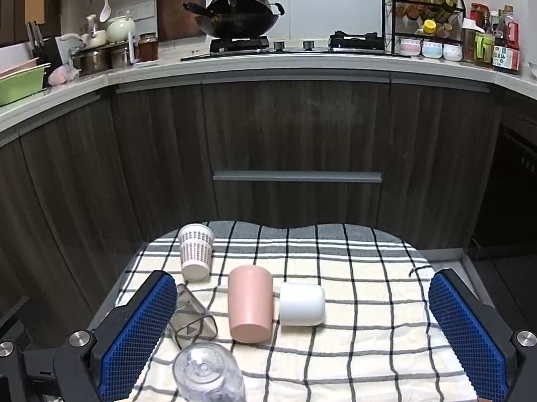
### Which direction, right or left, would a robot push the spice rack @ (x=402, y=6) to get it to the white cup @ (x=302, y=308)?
left

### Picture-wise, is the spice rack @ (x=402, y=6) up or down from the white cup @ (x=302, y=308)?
up

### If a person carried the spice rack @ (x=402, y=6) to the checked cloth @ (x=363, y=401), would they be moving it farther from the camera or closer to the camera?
closer

